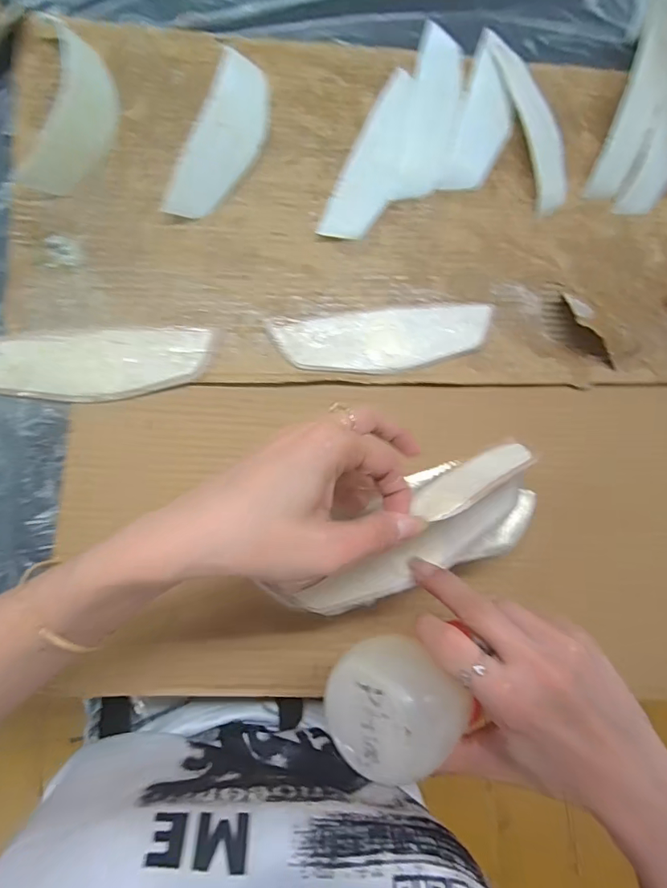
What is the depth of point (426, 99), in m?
0.371
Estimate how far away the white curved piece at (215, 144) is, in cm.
35.0
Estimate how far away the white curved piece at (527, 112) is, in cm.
39.4
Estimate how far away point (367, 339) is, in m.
0.356
